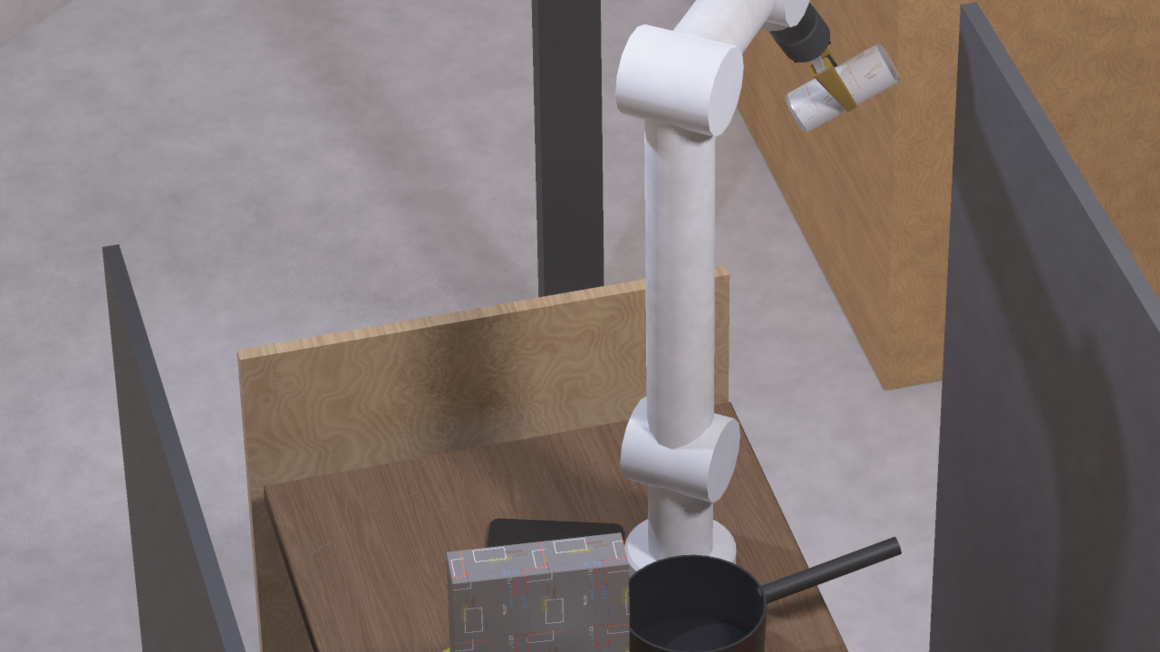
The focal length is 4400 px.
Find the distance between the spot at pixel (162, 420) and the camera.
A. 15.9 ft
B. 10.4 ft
A.
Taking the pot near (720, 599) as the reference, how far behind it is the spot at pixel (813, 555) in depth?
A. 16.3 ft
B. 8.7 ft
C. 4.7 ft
C.
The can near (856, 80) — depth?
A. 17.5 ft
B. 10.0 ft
A.
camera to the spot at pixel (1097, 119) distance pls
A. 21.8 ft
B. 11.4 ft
A.
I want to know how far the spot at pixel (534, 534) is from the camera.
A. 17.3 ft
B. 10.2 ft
A.
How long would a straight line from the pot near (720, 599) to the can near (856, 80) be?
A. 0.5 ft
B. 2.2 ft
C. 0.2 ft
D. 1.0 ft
B.
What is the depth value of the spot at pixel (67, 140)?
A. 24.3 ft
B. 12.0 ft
A.
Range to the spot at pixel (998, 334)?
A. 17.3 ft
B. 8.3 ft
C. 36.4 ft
A.
